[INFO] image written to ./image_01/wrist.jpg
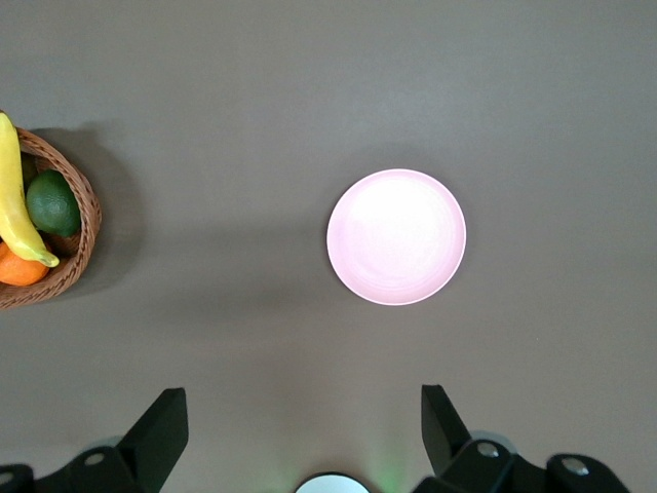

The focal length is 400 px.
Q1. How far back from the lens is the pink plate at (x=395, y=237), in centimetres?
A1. 58.4 cm

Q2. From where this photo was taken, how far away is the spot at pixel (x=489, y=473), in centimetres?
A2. 9.4 cm

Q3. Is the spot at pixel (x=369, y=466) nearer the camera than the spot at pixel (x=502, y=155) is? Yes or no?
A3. no

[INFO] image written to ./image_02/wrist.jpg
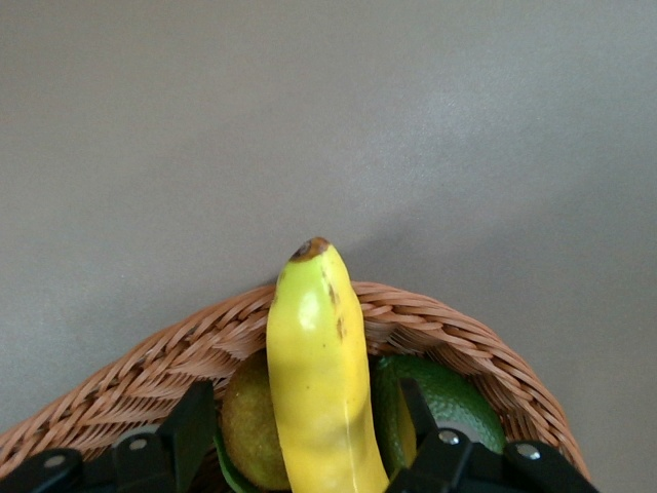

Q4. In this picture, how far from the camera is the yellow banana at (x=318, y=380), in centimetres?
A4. 13.9 cm

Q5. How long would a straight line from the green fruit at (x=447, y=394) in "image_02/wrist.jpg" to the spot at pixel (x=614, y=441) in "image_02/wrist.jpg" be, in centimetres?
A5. 16.0 cm

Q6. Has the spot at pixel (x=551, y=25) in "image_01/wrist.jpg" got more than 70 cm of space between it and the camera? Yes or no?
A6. no

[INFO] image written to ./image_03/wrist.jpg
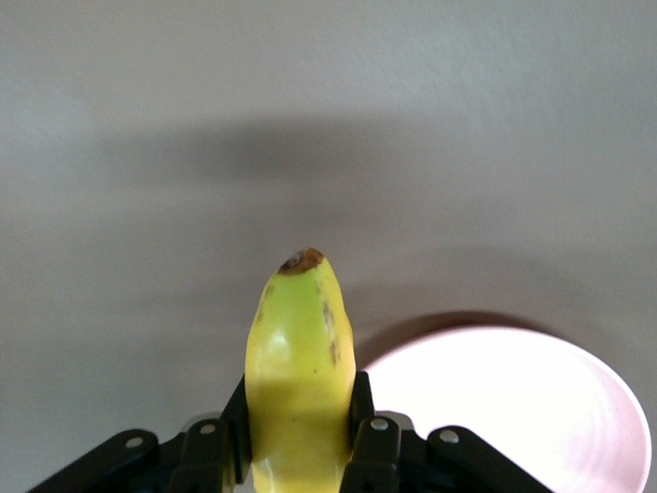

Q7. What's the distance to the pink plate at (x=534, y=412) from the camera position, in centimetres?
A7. 25.9 cm

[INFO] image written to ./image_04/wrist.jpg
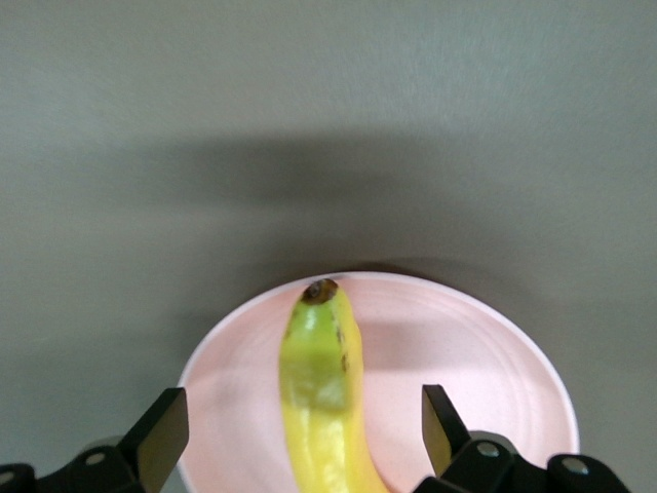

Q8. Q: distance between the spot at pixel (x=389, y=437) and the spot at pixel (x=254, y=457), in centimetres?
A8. 8.0 cm

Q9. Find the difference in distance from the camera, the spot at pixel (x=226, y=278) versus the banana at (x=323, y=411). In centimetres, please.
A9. 2.8 cm

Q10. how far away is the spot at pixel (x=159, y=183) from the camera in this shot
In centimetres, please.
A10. 19.5 cm

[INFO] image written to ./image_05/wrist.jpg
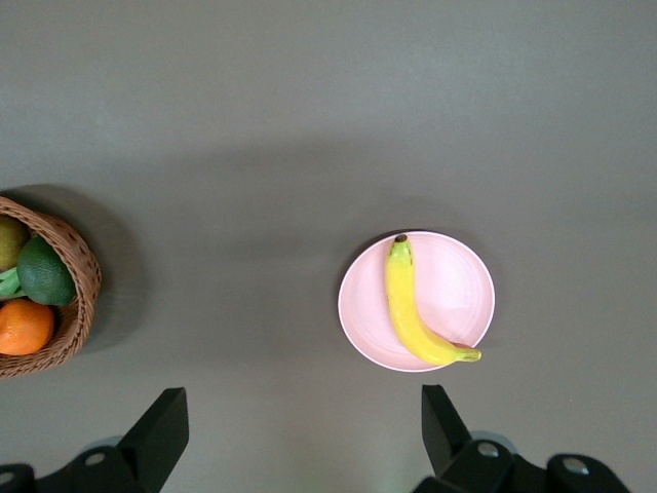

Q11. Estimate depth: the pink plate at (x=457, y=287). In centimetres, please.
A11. 52.1 cm

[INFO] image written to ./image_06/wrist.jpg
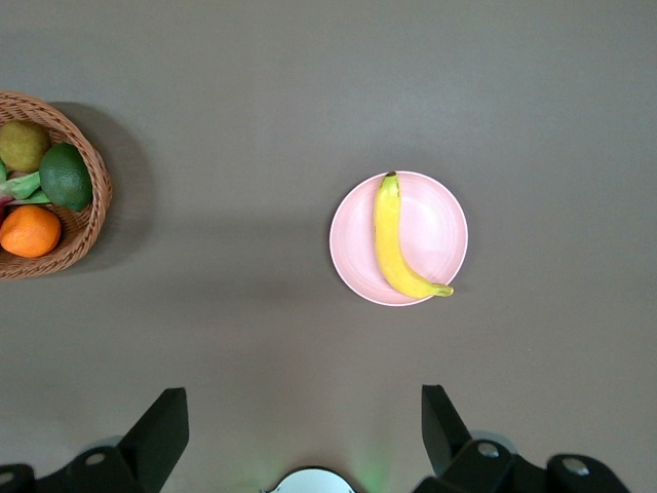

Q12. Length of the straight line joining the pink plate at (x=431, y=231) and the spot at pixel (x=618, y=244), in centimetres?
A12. 28.3 cm

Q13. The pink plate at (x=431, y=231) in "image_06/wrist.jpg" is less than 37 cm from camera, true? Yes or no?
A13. no

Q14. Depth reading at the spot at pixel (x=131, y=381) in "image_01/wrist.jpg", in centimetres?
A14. 65.0 cm

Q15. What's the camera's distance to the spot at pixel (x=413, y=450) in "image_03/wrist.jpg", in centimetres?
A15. 11.1 cm

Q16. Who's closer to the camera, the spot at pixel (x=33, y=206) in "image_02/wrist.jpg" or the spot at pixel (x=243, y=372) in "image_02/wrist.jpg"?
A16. the spot at pixel (x=243, y=372) in "image_02/wrist.jpg"

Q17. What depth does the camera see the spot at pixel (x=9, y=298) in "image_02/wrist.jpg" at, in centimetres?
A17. 23.0 cm

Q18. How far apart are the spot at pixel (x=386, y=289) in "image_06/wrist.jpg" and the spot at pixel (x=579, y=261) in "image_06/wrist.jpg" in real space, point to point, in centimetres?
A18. 29.6 cm

